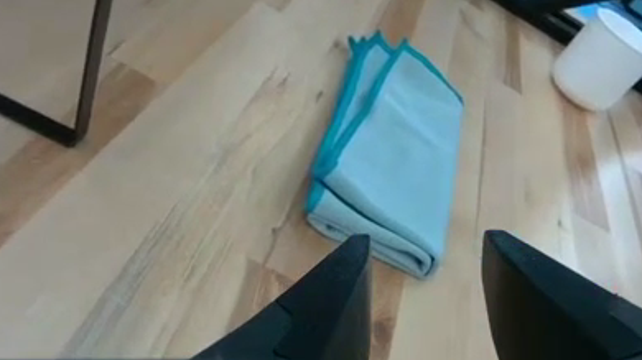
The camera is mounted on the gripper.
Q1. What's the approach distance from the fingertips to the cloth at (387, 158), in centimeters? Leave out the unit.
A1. 23.5

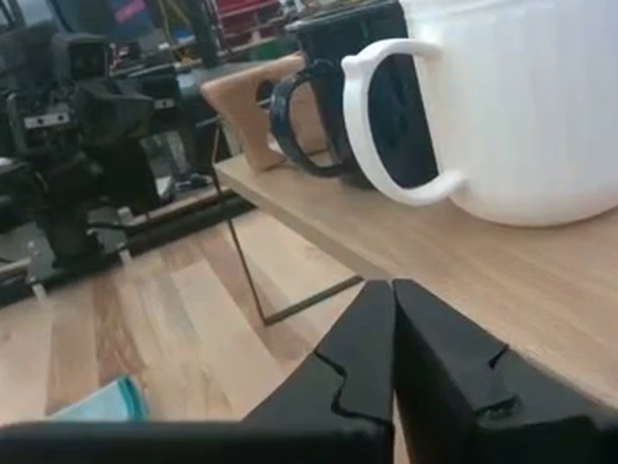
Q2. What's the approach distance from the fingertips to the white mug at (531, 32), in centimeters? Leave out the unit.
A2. 8.3

